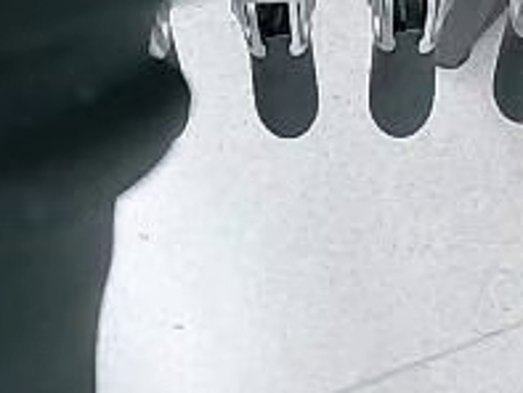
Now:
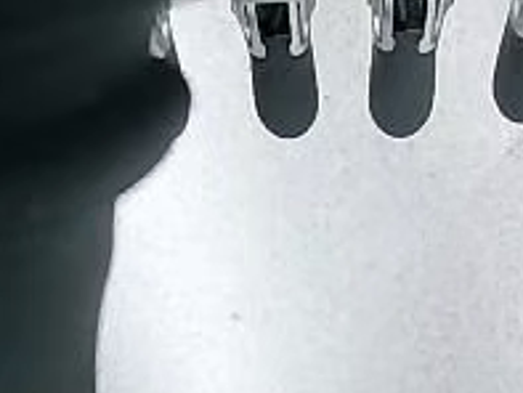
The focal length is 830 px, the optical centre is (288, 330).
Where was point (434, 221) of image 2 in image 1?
[338, 141]
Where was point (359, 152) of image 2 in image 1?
hidden
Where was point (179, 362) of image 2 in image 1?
hidden
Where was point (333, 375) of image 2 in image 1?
[241, 291]
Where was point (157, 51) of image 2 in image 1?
on the gripper
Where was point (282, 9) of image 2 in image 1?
on the gripper
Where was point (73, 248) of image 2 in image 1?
on the gripper
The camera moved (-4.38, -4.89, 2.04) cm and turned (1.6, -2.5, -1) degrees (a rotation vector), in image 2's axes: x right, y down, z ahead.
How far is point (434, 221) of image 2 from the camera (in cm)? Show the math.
Match in image 1: (338, 141)
Lens distortion: small
Corrected for the turn = (338, 141) rotated by (-1.6, 2.5, 1) degrees = (377, 166)
Parallax in x = 377 - 434 = -57 px
Pixels from centre = 377 - 288 = 89 px
Depth = (focal length · move right - pixels from centre · move ahead) / parallax = (830 · (-4.38) - 89 · 2.04) / (-57) = (-3635.4 - 181.56) / (-57) = -3816.96 / (-57) = 67.0 cm
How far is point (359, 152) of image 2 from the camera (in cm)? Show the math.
Match in image 1: hidden, so can't triangulate
Estimated depth ≈ 68.4 cm
